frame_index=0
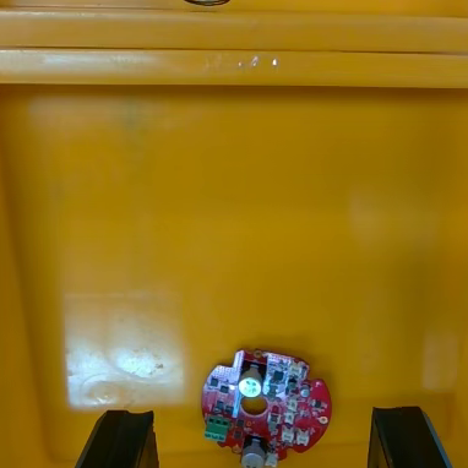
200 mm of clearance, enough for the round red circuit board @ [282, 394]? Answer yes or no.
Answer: Yes.
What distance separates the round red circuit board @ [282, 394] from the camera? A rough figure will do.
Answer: ~330 mm.
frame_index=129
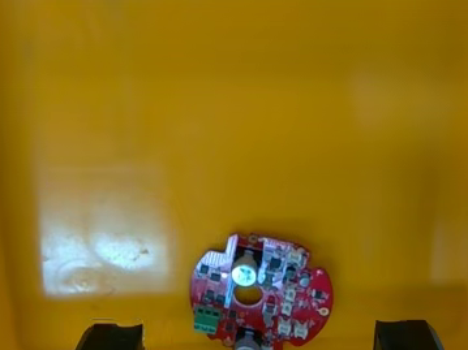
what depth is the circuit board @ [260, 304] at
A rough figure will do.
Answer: ~327 mm.
